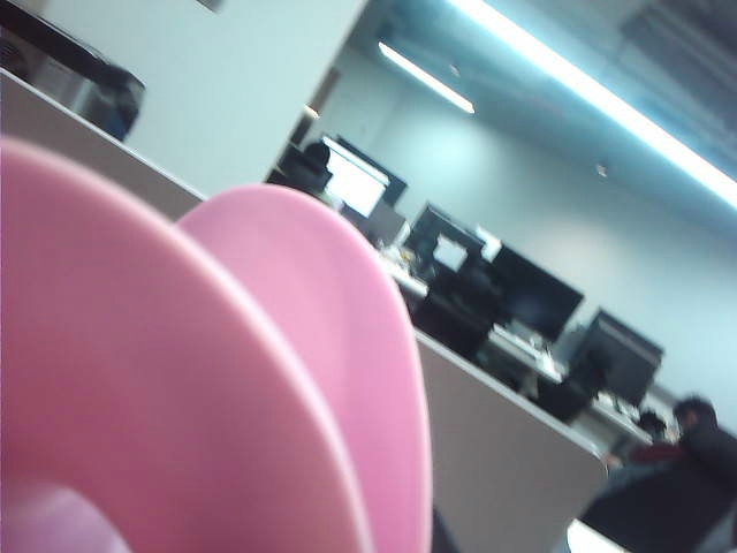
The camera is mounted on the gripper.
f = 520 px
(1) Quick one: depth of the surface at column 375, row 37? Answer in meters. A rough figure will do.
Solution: The depth is 5.4 metres.
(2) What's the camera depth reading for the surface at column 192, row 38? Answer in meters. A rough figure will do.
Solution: That's 1.8 metres.
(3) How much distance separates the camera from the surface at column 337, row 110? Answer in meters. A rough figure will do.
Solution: I'd estimate 5.5 metres.
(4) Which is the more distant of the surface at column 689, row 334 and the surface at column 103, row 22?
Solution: Looks like the surface at column 689, row 334.
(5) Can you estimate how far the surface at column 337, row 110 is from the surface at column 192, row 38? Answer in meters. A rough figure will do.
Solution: They're about 3.8 metres apart.
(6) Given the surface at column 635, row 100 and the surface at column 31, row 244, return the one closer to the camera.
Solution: Closer: the surface at column 31, row 244
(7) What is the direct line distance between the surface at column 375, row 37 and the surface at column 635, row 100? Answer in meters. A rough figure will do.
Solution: roughly 2.8 metres
